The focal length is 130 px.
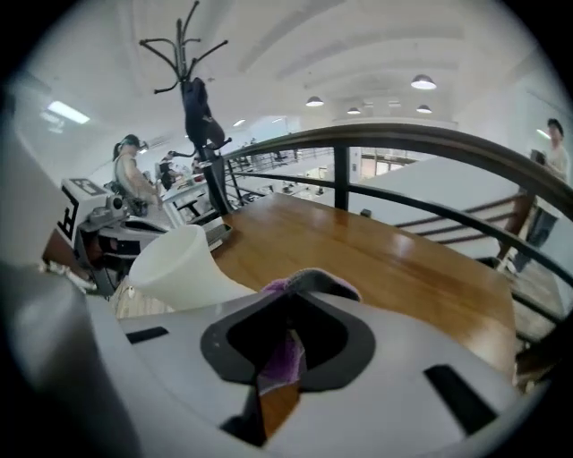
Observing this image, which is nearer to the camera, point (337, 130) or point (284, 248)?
point (284, 248)

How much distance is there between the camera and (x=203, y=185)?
1.704m

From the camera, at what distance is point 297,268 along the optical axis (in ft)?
0.958

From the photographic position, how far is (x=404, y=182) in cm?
129.0

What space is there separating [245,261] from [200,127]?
51.1 centimetres

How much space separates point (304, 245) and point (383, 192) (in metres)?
0.370

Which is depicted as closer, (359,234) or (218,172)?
(359,234)

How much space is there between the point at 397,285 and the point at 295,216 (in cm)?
37.8

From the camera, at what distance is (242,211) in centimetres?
61.0

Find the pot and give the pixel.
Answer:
[175,265]

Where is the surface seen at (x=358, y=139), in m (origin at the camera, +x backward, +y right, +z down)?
(-0.386, 0.236, -0.297)

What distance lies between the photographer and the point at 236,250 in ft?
1.241

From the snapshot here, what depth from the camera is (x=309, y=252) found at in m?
0.330

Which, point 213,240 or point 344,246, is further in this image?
point 213,240

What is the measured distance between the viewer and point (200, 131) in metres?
0.387

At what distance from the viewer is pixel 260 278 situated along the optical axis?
28.3 centimetres

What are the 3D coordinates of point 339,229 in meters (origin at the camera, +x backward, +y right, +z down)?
(-0.389, 0.150, 0.009)

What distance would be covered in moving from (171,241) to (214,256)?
31.3 centimetres

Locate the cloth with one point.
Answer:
[285,358]
